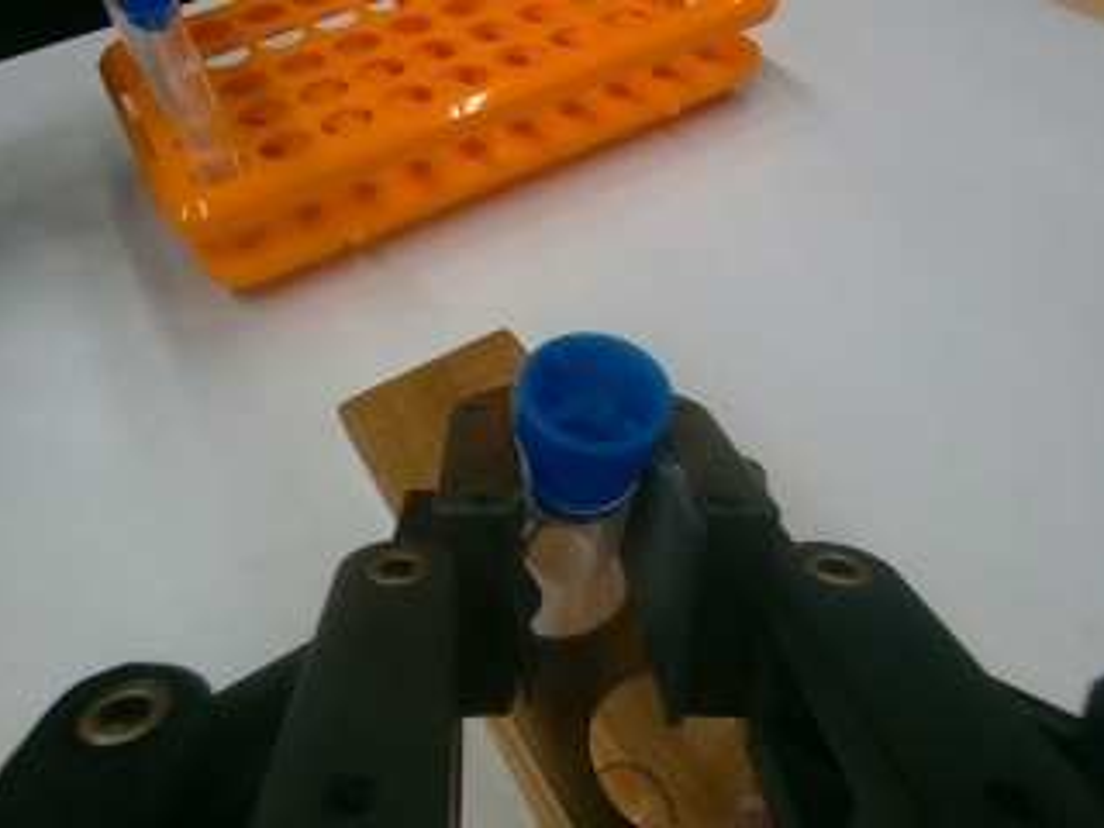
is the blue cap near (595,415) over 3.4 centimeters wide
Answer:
No.
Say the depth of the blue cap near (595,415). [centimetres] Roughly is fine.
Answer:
8 centimeters.
